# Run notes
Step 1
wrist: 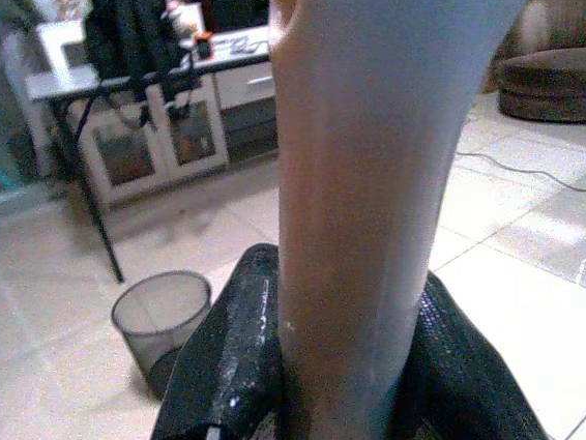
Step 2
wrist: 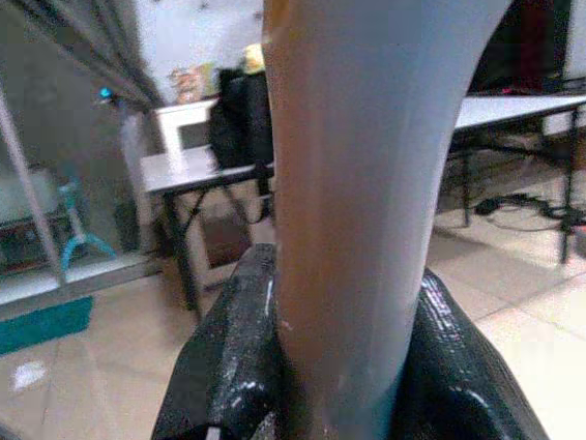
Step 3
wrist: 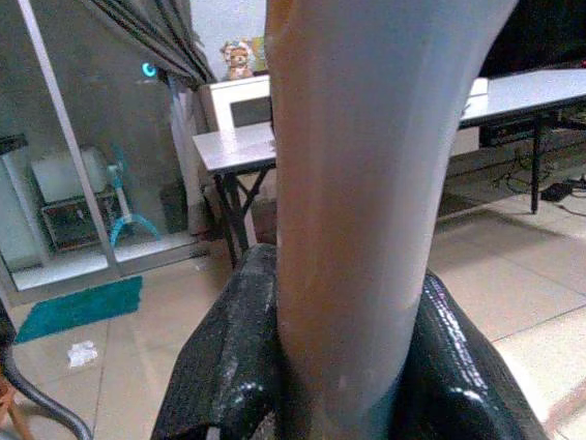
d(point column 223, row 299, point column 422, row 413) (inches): 1.4
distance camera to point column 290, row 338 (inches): 2.4
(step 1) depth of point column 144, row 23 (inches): 44.1
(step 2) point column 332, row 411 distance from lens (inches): 2.5
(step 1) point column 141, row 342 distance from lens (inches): 35.4
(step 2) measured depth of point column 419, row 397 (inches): 2.4
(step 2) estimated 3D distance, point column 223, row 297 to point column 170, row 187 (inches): 39.8
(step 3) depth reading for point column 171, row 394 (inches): 2.4
